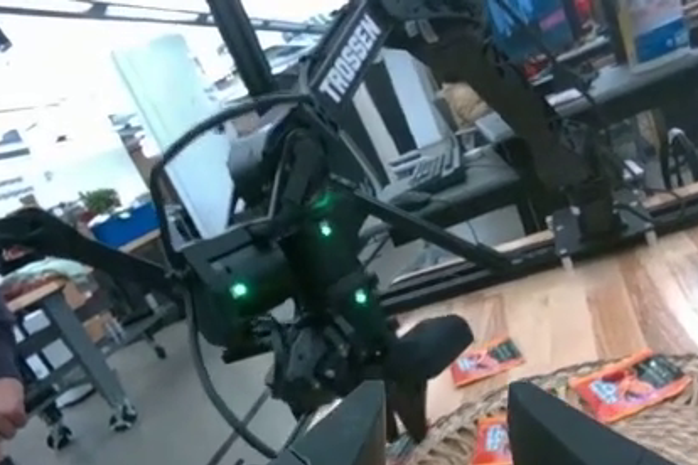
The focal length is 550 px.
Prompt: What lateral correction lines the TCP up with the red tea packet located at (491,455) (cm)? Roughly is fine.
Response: right: 6 centimeters

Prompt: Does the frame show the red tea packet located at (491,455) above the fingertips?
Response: no

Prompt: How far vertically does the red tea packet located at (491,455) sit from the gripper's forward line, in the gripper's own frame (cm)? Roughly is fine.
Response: down: 20 centimeters

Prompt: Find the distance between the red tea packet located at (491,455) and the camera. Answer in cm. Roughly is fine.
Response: approximately 42 centimeters

